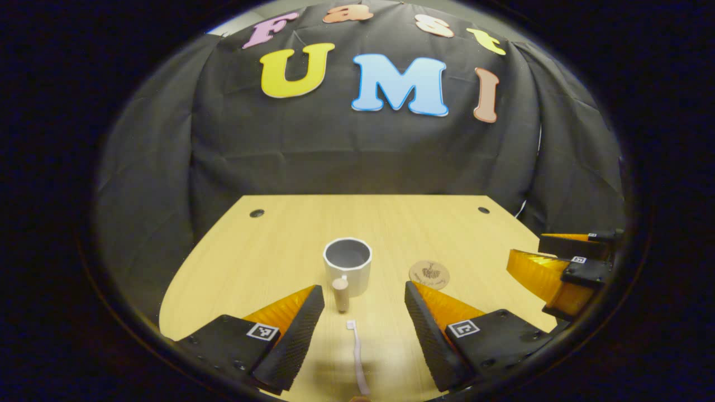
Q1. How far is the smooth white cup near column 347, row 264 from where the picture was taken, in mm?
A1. Looks like 323 millimeters.

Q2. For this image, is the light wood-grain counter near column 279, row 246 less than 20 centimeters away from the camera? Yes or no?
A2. No

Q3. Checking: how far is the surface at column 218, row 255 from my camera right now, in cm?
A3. Somewhere near 35.3 centimeters.

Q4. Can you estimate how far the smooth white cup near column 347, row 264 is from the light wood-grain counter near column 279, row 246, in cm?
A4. Somewhere around 20.9 centimeters.

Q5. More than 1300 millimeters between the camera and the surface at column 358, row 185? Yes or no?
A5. No

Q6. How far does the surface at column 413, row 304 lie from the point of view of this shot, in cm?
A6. The depth is 10.5 centimeters.

